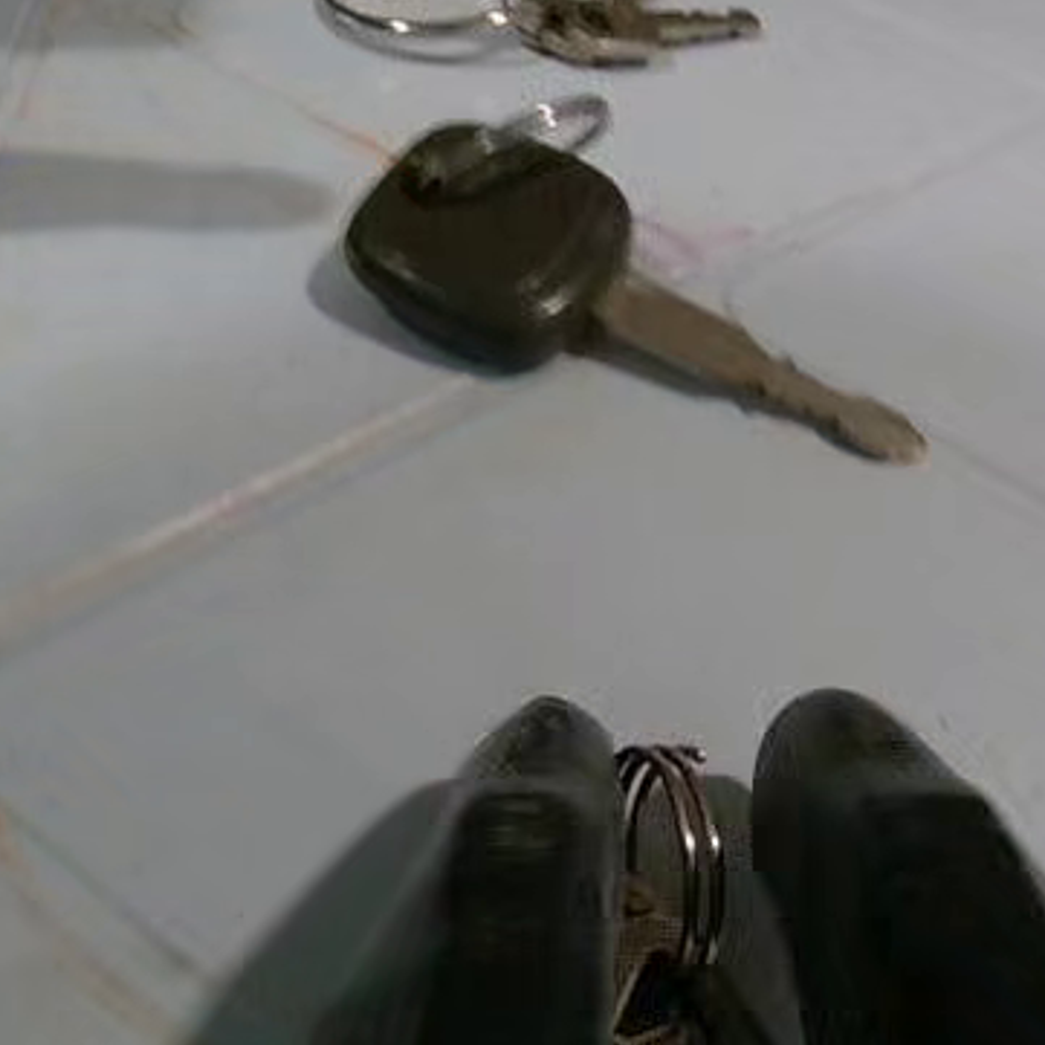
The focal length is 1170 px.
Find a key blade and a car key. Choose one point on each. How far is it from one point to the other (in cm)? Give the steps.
Key blade: at (644, 316), depth ≈ 15.3 cm
Car key: at (502, 253), depth ≈ 14.8 cm
Offset across the image ≈ 1.9 cm
Depth offset = 15.3 − 14.8 = 0.5 cm
Total distance = √(offset across the image² + depth offset²) = √(1.9² + 0.5²) = 2.0 cm
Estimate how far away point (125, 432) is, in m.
0.134
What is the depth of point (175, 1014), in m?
0.095
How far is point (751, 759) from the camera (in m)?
0.111
